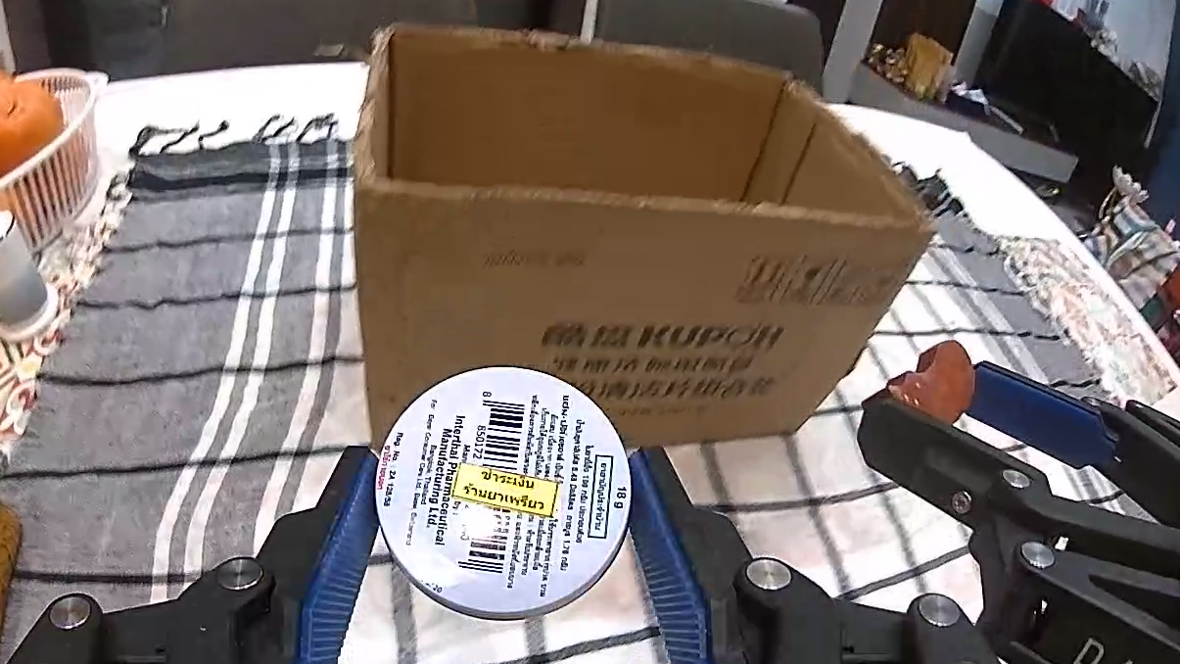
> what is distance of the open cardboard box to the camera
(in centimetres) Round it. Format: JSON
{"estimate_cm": 19}
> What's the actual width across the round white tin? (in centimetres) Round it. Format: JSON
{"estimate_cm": 5}
